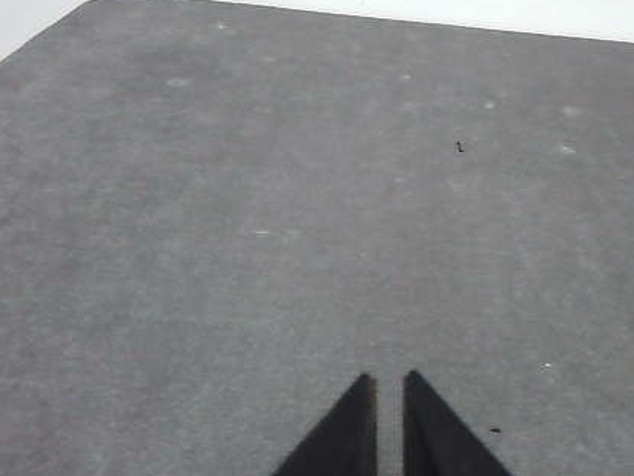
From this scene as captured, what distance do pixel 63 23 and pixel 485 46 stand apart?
14.78 inches

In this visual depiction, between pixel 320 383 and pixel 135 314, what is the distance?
0.090m

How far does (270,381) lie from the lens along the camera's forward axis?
0.284 m

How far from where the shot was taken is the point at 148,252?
13.90 inches

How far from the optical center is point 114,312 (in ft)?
1.037

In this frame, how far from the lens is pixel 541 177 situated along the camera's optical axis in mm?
435

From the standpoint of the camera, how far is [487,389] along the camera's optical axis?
0.283 m

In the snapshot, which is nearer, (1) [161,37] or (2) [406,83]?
(2) [406,83]

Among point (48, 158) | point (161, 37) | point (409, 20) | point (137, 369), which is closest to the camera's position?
point (137, 369)

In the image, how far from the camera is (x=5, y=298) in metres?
0.321

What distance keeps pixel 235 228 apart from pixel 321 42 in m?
0.308

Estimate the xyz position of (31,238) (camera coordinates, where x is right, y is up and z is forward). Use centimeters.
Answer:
(-13.8, 0.0, 35.9)

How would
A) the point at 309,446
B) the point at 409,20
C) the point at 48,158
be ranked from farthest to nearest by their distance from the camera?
the point at 409,20, the point at 48,158, the point at 309,446

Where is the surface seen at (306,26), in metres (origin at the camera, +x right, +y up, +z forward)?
(-0.010, 0.199, 0.657)

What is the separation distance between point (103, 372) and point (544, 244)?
22.9cm

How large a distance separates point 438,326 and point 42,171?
24.4 centimetres

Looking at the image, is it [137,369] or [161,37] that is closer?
[137,369]

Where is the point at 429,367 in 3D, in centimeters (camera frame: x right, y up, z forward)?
(4.7, -5.5, 29.2)

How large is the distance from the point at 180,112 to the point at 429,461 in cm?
42.7

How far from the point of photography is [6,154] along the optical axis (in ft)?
1.406

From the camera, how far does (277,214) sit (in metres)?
0.387

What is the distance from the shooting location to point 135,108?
490 mm

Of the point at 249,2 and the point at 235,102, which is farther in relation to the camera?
the point at 249,2
